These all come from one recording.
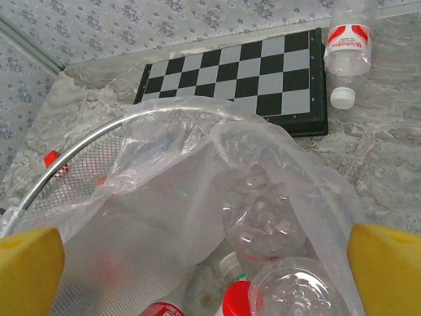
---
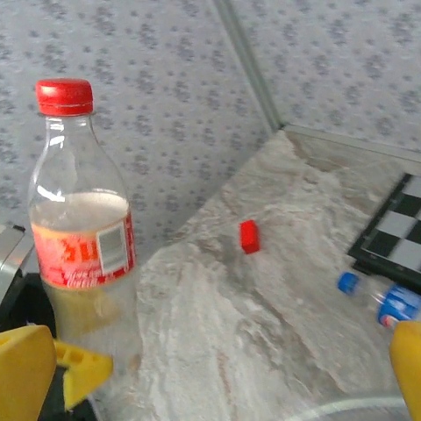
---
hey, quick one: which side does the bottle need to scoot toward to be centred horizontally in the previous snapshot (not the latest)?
left
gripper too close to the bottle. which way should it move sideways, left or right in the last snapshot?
right
